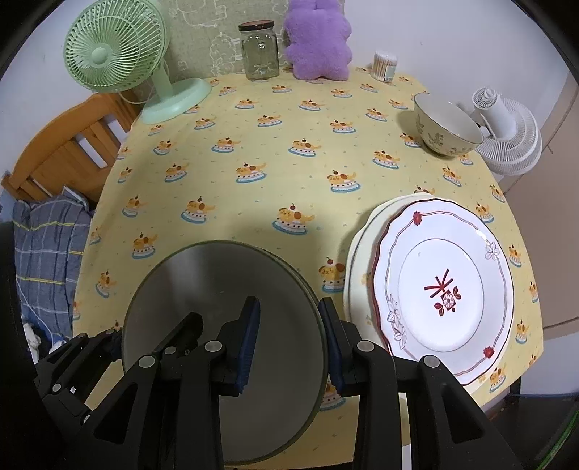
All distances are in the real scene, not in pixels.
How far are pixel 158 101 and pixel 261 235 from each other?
41.9cm

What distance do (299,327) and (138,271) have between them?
0.721 ft

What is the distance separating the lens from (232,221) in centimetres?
24.3

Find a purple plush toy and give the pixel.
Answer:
(318, 40)

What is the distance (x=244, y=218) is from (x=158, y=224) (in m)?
0.115

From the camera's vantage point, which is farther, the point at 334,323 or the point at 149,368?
the point at 334,323

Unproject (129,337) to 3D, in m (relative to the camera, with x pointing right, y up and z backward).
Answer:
(-0.102, -0.058, -0.108)

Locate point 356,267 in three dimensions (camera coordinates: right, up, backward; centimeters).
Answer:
(5.6, -1.6, -17.5)

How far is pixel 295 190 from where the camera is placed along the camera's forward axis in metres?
0.255

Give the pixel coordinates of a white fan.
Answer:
(506, 130)

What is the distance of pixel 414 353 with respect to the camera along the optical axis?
140 millimetres

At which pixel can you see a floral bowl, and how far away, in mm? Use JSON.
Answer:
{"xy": [447, 124], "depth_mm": 264}

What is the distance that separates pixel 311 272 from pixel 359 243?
0.188 ft

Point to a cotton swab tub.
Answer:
(384,65)

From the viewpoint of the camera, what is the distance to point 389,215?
7.49 inches

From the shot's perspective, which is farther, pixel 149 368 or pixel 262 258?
pixel 262 258

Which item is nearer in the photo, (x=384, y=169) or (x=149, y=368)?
(x=149, y=368)

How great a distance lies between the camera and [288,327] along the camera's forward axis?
0.379ft

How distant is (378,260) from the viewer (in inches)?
6.44

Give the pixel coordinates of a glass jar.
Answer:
(260,50)

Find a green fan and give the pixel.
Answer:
[115,50]

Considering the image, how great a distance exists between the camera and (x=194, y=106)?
1.176ft

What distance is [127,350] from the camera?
0.104 m
